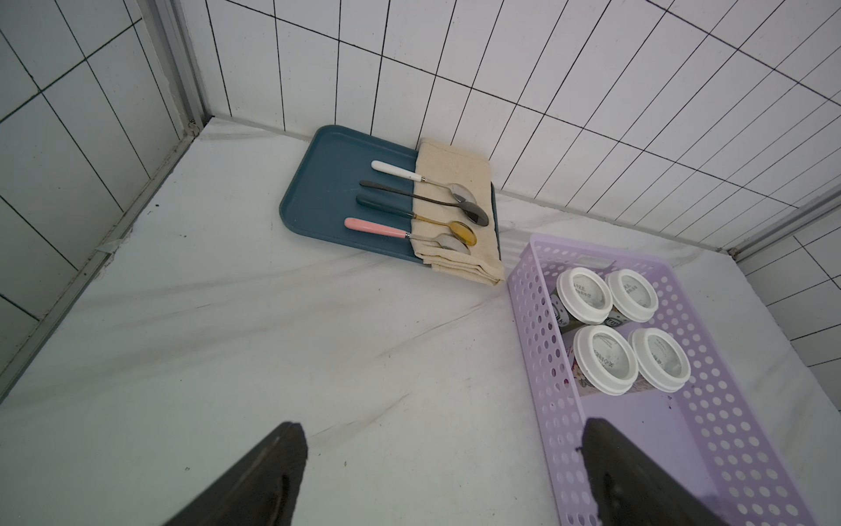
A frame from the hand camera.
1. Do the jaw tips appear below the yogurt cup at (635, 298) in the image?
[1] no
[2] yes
2
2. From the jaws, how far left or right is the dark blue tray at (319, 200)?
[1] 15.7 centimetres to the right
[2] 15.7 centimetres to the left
2
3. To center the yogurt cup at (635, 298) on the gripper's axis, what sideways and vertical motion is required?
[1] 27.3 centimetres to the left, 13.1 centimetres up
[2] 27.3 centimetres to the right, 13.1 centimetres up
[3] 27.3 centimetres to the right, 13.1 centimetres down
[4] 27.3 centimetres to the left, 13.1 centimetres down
3
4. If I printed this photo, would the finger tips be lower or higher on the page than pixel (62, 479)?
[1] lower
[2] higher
2
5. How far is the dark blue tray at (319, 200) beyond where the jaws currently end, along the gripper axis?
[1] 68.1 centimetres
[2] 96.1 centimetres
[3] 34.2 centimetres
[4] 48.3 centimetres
3
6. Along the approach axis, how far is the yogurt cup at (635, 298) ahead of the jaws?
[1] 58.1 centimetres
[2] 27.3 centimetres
2
